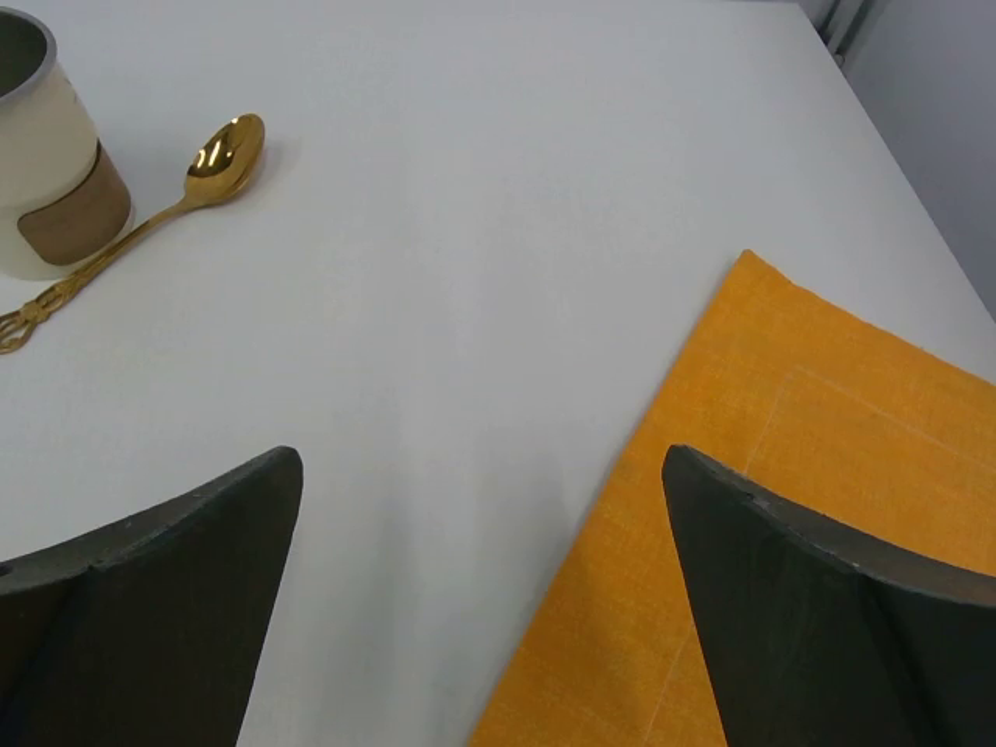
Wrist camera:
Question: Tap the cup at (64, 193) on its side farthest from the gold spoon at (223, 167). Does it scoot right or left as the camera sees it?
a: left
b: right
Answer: b

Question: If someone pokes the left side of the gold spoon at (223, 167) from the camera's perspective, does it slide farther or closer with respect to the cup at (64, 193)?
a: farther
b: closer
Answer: a

